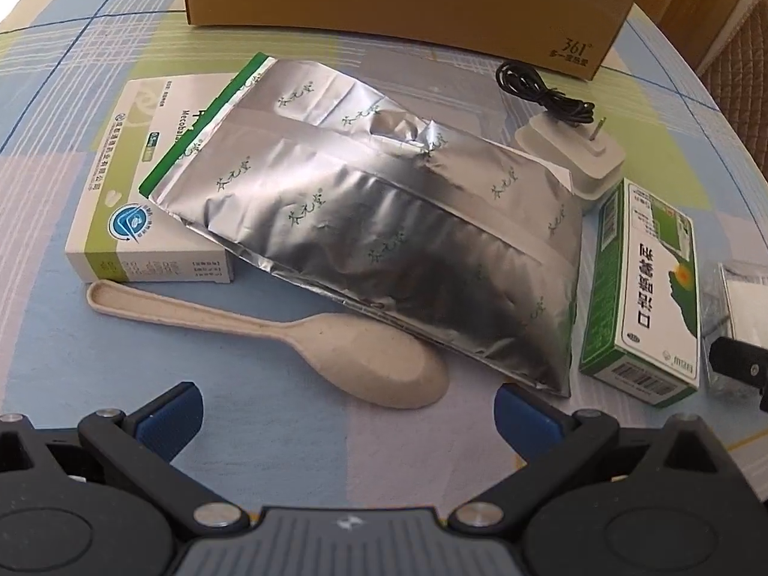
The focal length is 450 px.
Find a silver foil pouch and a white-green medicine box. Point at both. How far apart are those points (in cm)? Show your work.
Silver foil pouch: at (429, 227), depth ~ 15.5 cm
White-green medicine box: at (642, 333), depth ~ 16.8 cm
Difference across the image ~ 10.9 cm
Depth difference = 16.8 - 15.5 = 1.3 cm
Straight-line distance = sqrt(difference across the image**2 + depth difference**2) = sqrt(10.9**2 + 1.3**2) = 11.0 cm
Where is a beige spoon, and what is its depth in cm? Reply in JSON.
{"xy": [372, 360], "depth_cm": 16.3}
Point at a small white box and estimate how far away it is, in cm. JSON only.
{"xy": [119, 239], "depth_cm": 16.0}
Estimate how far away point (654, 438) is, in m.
0.08
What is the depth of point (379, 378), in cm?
16.3
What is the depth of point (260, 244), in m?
0.16
